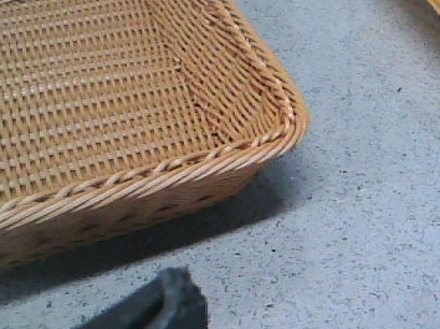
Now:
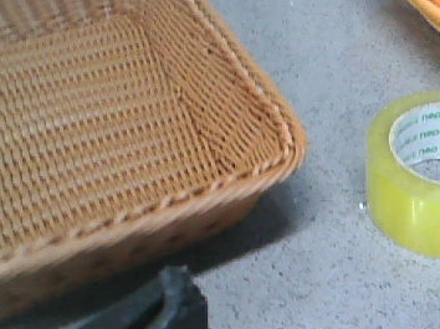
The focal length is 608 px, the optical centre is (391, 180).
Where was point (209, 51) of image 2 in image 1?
[211, 23]
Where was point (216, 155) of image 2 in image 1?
[213, 128]
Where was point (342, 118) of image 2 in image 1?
[343, 100]
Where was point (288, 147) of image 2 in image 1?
[290, 121]
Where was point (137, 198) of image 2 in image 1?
[129, 164]
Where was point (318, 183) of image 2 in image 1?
[316, 162]
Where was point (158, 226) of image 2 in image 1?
[149, 191]
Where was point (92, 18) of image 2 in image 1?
out of view
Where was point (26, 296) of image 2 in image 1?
[9, 256]
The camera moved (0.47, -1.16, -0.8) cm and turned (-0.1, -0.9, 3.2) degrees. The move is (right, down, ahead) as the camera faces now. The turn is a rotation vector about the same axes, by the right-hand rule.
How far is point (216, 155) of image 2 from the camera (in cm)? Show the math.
Match in image 1: (213, 128)
Lens distortion: small
With the camera's turn undone = (213, 128) rotated by (0.1, 0.9, -3.2) degrees = (221, 137)
Disparity in y = 137 - 155 = -18 px
Pixels from centre = 137 - 180 = -43 px
Depth = (focal length * move down - pixels from centre * move ahead) / disparity = (608 * (-1.16) - (-43) * (-0.8)) / (-18) = (-705.28 - 34.4) / (-18) = -739.68 / (-18) = 41.1 cm
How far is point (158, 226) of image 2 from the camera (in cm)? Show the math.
Match in image 1: (149, 191)
Lens distortion: small
With the camera's turn undone = (149, 191) rotated by (0.1, 0.9, -3.2) degrees = (161, 203)
Disparity in y = 203 - 226 = -23 px
Pixels from centre = 203 - 180 = 23 px
Depth = (focal length * move down - pixels from centre * move ahead) / disparity = (608 * (-1.16) - 23 * (-0.8)) / (-23) = (-705.28 - (-18.4)) / (-23) = -686.88 / (-23) = 29.9 cm
